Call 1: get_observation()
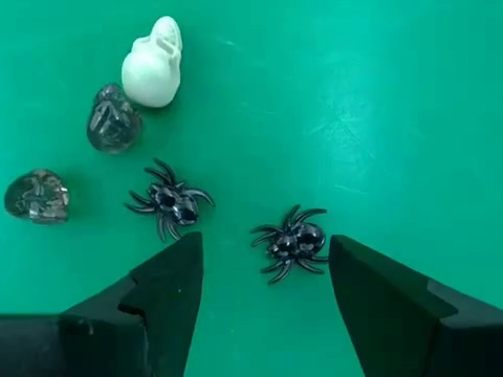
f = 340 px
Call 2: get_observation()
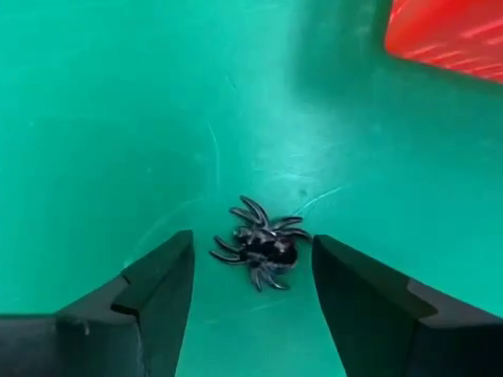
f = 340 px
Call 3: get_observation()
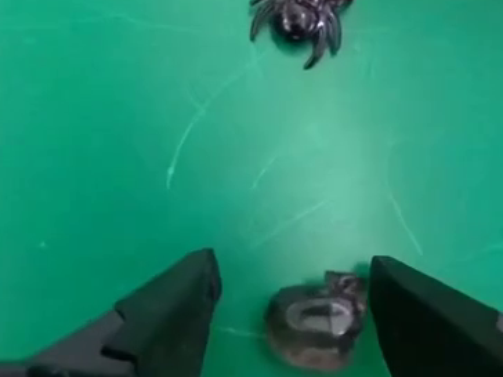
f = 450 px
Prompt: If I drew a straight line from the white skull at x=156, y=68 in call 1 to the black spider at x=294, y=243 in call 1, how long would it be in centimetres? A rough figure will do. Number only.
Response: 8

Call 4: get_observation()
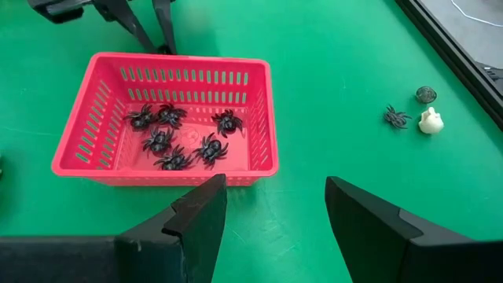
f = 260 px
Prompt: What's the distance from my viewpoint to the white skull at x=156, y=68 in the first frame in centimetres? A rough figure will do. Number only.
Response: 11

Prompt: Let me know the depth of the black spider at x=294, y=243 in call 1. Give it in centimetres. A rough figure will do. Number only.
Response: 12

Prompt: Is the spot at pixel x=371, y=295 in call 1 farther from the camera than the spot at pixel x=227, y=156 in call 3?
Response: no

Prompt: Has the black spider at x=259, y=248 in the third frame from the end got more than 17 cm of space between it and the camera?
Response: no

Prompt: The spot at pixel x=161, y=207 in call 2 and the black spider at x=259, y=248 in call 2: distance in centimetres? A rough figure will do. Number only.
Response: 3

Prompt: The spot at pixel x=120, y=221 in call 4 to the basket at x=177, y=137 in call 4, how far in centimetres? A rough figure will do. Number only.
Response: 9

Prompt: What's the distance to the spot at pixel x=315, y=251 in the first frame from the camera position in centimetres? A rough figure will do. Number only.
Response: 12

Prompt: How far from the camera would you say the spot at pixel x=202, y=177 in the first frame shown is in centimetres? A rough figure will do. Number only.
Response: 12

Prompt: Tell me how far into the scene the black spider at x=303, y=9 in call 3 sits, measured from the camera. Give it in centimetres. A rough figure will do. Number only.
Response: 12

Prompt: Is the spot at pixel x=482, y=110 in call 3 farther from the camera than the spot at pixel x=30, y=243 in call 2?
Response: yes

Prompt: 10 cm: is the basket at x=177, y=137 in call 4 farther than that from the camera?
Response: yes

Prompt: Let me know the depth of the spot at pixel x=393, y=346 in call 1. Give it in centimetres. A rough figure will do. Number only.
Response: 7

